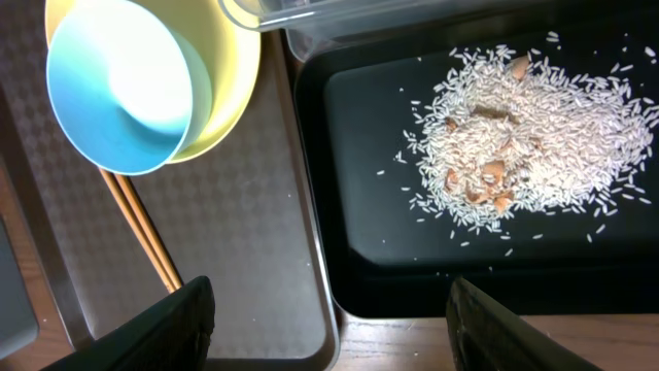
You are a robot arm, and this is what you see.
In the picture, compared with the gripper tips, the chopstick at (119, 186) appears higher.
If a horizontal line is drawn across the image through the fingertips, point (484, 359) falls below it.
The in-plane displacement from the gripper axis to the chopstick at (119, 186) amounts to 194 mm to the left and 59 mm down.
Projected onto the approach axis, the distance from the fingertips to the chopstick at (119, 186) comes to 207 mm.
